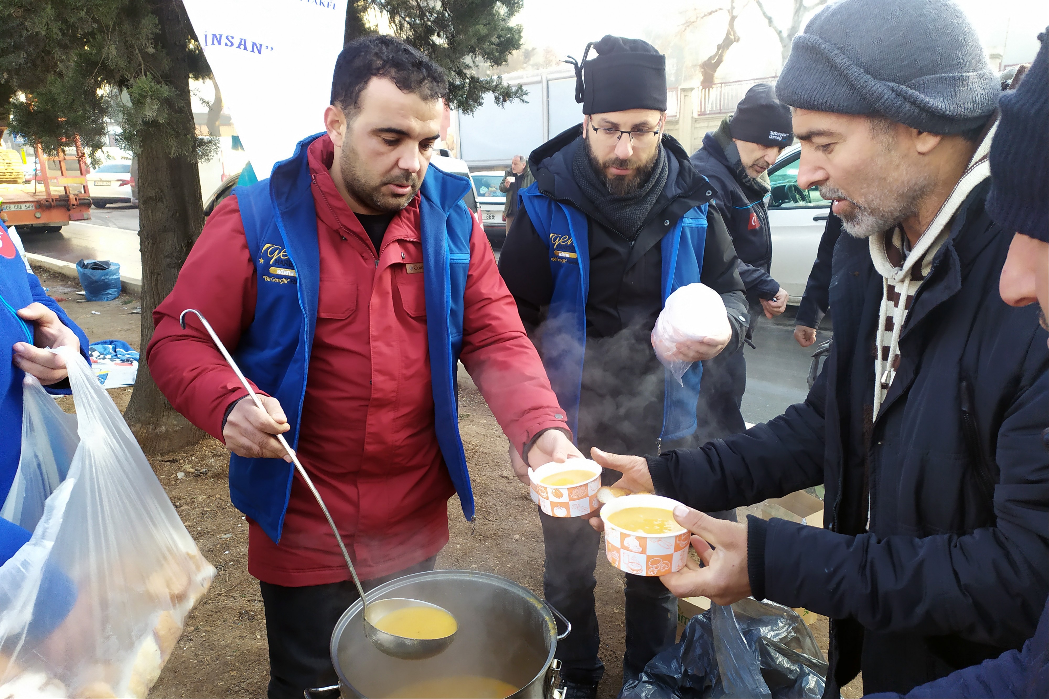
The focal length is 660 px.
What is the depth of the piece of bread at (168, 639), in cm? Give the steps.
Edge pixels: (167, 611), (162, 662)
Physical size ≈ 13.9 cm
Apparent size = sqrt((167 - 162)^2 + (662 - 611)^2) = 51 px
Distance from the camera = focal length * physical size / apparent size = 660 * 13.9 / 51 = 179.9 cm
